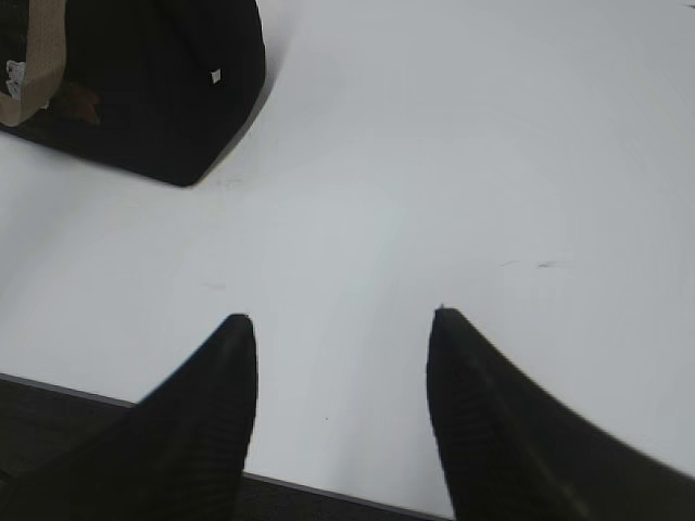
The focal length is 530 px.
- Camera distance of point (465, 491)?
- Its depth is about 9.6 cm.
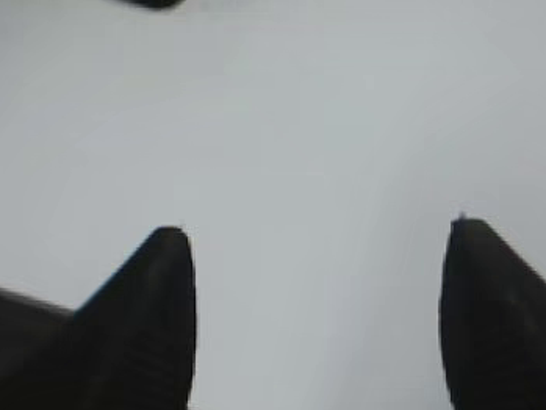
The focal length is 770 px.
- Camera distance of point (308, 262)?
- Its depth is about 37.1 cm.
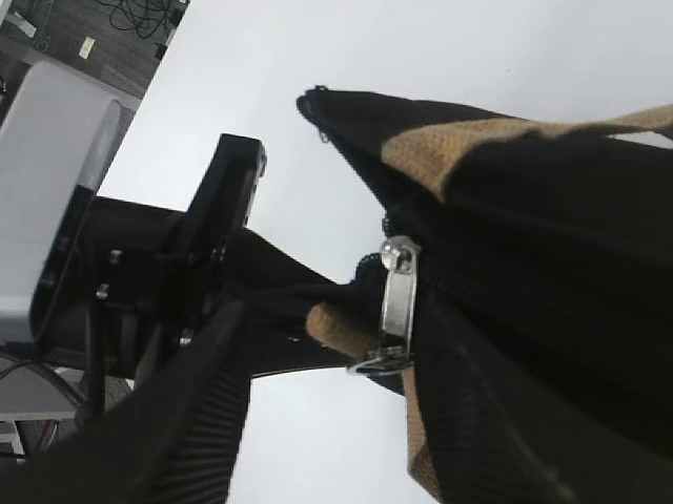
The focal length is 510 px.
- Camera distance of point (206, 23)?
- Its depth is about 59.2 cm.
